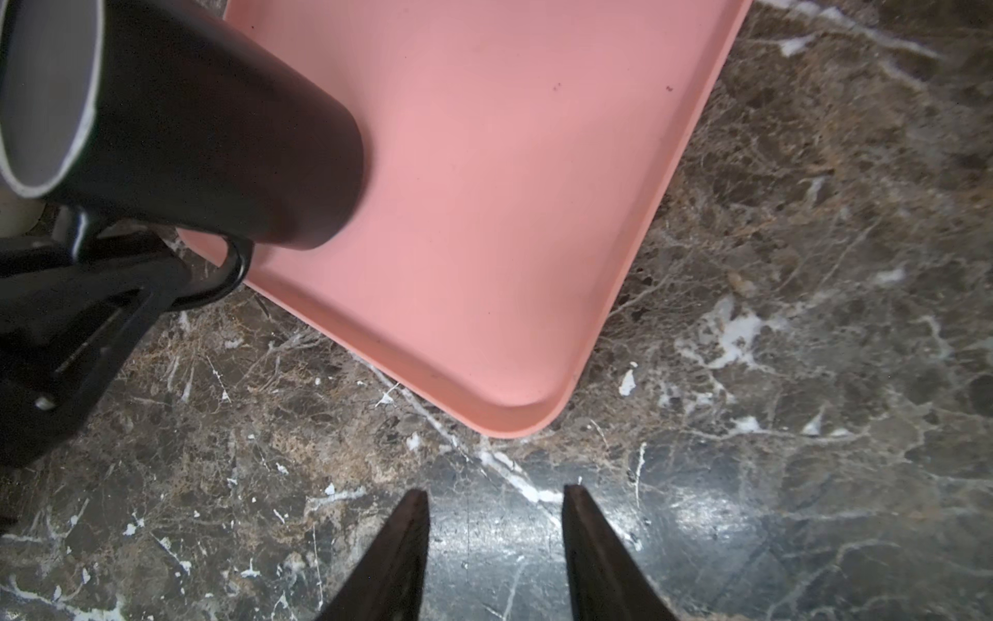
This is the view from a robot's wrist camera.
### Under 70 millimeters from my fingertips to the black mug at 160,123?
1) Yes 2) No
2

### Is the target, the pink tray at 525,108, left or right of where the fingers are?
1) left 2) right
2

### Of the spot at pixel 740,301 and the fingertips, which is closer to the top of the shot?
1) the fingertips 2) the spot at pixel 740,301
2

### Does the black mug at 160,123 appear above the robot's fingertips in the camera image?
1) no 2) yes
2

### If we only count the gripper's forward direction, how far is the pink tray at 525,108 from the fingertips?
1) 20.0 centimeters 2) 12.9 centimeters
2

